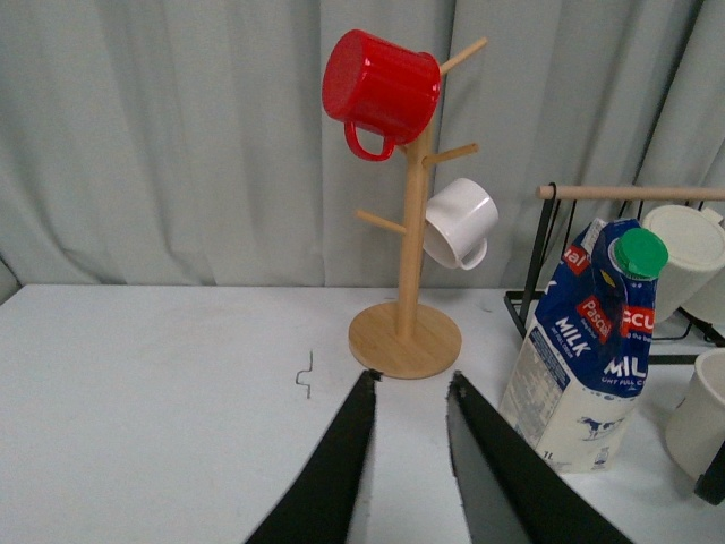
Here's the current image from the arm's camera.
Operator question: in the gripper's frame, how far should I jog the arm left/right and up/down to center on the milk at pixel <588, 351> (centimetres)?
right by 15.1 centimetres; down by 13.4 centimetres
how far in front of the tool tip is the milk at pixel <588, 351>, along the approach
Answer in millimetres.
172 millimetres
